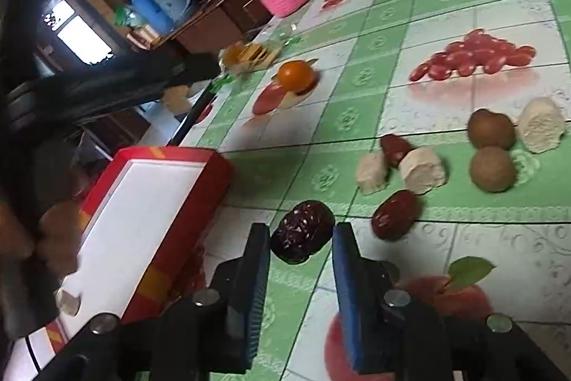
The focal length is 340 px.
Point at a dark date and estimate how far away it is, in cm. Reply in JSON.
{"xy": [302, 231], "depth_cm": 11.7}
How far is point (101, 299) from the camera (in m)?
0.29
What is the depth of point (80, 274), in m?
0.35
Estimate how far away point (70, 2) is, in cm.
182.5
